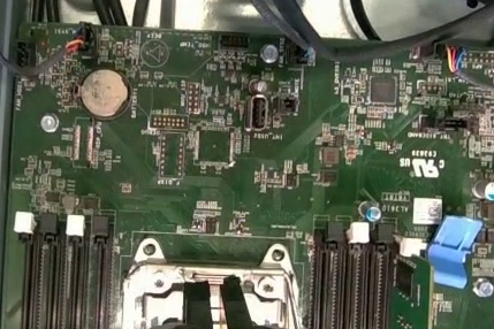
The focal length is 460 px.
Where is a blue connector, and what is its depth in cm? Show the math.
Location: (451, 244)
Opposite edges: (442, 284), (460, 217)
Span in the image = √((460 − 442)² + (284 − 217)²) = 69 px
True span ≈ 3.0 cm
Distance = focal length × true span ÷ span in the image = 460 × 3.0 ÷ 69 = 20.0 cm
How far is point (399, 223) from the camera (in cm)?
20.1
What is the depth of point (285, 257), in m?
0.197
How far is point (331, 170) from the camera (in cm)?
20.1
